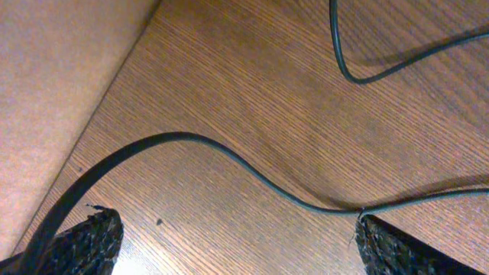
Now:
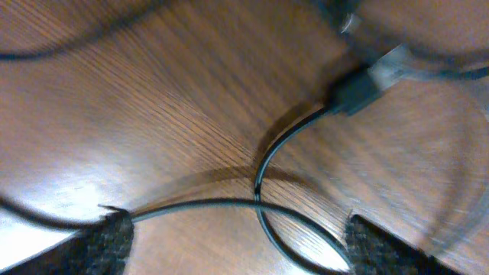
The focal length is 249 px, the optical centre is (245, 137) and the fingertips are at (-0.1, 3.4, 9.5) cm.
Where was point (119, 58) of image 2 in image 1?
[402, 85]
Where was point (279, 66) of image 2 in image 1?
out of view
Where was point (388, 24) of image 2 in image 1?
out of view
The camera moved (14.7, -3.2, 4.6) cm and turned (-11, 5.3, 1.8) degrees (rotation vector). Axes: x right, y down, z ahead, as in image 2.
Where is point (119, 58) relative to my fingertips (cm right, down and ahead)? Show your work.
In image 1: (402, 85)
Lens distortion: small
With the camera's turn undone = (402, 85) rotated by (11, -5.3, -1.8) degrees = (377, 32)
Parallax in x = 377 - 119 = 258 px
Pixels from centre = 377 - 245 = 132 px
Depth = (focal length * move right - pixels from centre * move ahead) / parallax = (249 * 14.7 - 132 * 4.6) / 258 = (3660.3 - 607.2) / 258 = 3053.1 / 258 = 11.8 cm
Right of the camera = (x - centre x) * depth / focal length = (119 - 245) * 11.8 / 249 = -6.0 cm
Down from the camera = (y - centre y) * depth / focal length = (58 - 137) * 11.8 / 249 = -3.7 cm
From the fingertips = (right, down, depth) - fingertips = (-6.0, -3.7, 11.8) - (-0.1, 3.4, 9.5) = (-5.9, -7.1, 2.3) cm
Is that point where the fingertips would close? no
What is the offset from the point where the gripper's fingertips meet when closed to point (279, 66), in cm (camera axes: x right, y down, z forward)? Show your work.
In image 1: out of view, so can't triangulate
Depth by eye: about 10.9 cm
Right of the camera = (x - centre x) * depth / focal length = (279 - 245) * 10.9 / 249 = 1.5 cm
Down from the camera = (y - centre y) * depth / focal length = (66 - 137) * 10.9 / 249 = -3.1 cm
From the fingertips = (right, down, depth) - fingertips = (1.5, -3.1, 10.9) - (-0.1, 3.4, 9.5) = (1.6, -6.5, 1.4) cm
Is that point where the fingertips would close? no
